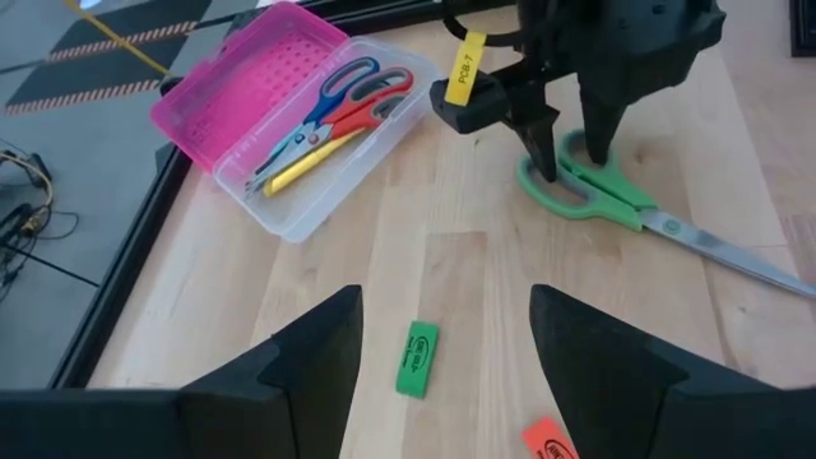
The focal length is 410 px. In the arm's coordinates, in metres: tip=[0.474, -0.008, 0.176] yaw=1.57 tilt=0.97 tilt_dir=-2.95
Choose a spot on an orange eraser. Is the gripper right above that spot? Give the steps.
Orange eraser: at (551, 435)
Spot straight below the gripper: (510, 421)
Gap right in the picture ≈ 0.023 m
Gap up in the picture ≈ -0.009 m
Picture right, in the arm's axes = (cos(yaw), sin(yaw)) = (cos(1.57), sin(1.57)) = (0.001, 1.000)
Picture up, in the arm's axes = (-sin(yaw), cos(yaw)) = (-1.000, 0.001)
Move = gap right × picture right + gap up × picture up = 0.023 × (0.001, 1.000) + (-0.009) × (-1.000, 0.001) = (0.009, 0.023) m
New position = tip + move = (0.474, -0.008) + (0.009, 0.023) = (0.483, 0.015) m
Length of the move = √(0.009² + 0.023²) = 0.025 m
Lined up (within 0.02 m)? 0.025 ≥ 0.02, so no
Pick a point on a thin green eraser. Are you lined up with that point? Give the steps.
Thin green eraser: at (423, 333)
Spot straight below the gripper: (510, 421)
Gap right in the picture ≈ -0.050 m
Gap up in the picture ≈ 0.059 m
Picture right, in the arm's axes = (cos(yaw), sin(yaw)) = (cos(1.57), sin(1.57)) = (0.001, 1.000)
Picture up, in the arm's axes = (-sin(yaw), cos(yaw)) = (-1.000, 0.001)
Move = gap right × picture right + gap up × picture up = -0.050 × (0.001, 1.000) + 0.059 × (-1.000, 0.001) = (-0.059, -0.050) m
New position = tip + move = (0.474, -0.008) + (-0.059, -0.050) = (0.415, -0.058) m
Length of the move = √((-0.059)² + (-0.050)²) = 0.077 m
Lined up (within 0.02 m)? 0.077 ≥ 0.02, so no
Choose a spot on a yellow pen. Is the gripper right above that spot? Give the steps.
Yellow pen: at (290, 174)
Spot straight below the gripper: (510, 421)
Gap right in the picture ≈ -0.177 m
Gap up in the picture ≈ 0.226 m
Picture right, in the arm's axes = (cos(yaw), sin(yaw)) = (cos(1.57), sin(1.57)) = (0.001, 1.000)
Picture up, in the arm's axes = (-sin(yaw), cos(yaw)) = (-1.000, 0.001)
Move = gap right × picture right + gap up × picture up = -0.177 × (0.001, 1.000) + 0.226 × (-1.000, 0.001) = (-0.226, -0.177) m
New position = tip + move = (0.474, -0.008) + (-0.226, -0.177) = (0.248, -0.185) m
Length of the move = √((-0.226)² + (-0.177)²) = 0.287 m
Lined up (within 0.02 m)? 0.287 ≥ 0.02, so no
